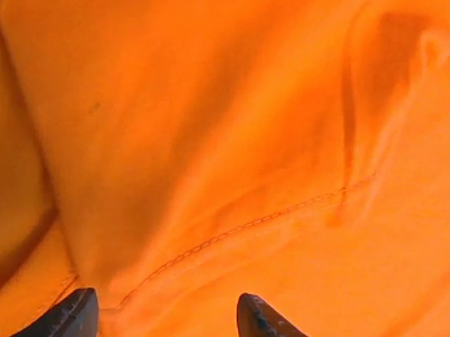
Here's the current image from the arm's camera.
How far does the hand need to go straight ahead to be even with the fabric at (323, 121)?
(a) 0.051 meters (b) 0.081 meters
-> b
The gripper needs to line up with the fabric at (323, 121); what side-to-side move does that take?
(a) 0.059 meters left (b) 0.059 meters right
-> b
